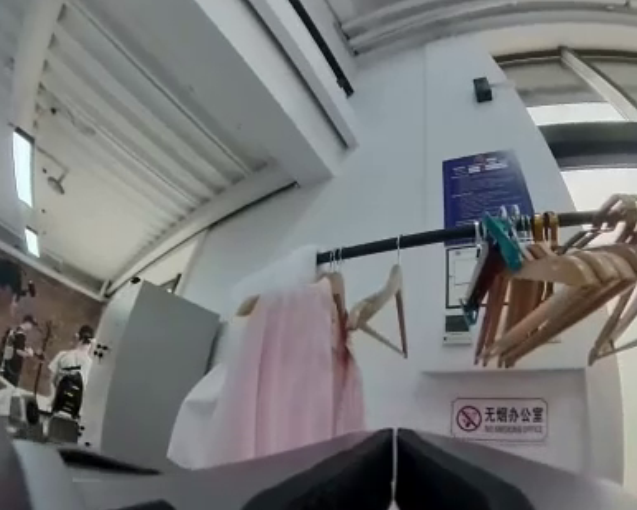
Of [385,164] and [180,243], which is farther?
[180,243]

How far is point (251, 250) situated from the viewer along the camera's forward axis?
5.270 ft

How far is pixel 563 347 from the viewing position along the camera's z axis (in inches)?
14.66

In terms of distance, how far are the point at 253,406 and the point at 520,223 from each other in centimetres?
46.0

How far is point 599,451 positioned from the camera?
0.645 ft

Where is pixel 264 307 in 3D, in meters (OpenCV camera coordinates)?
(-0.057, 0.053, 0.261)

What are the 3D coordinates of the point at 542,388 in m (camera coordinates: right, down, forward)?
(0.516, 0.302, 0.374)

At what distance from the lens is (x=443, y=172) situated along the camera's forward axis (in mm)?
954

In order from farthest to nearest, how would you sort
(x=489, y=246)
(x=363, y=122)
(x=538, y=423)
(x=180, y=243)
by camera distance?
(x=180, y=243) → (x=363, y=122) → (x=538, y=423) → (x=489, y=246)

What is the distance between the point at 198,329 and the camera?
1.209m

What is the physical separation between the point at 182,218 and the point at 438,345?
9.607 feet

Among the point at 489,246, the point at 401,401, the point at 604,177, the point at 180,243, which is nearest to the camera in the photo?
the point at 489,246

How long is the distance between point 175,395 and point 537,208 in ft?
5.341

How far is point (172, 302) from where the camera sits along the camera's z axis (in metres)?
1.127

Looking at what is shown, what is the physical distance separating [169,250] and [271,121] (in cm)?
227.1

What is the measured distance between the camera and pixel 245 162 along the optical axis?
2045mm

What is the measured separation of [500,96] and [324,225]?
1213 millimetres

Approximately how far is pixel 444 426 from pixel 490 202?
734 millimetres

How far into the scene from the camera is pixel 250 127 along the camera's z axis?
1367mm

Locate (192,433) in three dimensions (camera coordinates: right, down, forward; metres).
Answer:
(-0.275, 0.332, 0.419)

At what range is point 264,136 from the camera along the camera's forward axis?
4.551 feet

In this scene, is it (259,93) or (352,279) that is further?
(259,93)

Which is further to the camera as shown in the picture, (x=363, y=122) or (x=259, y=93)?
(x=363, y=122)
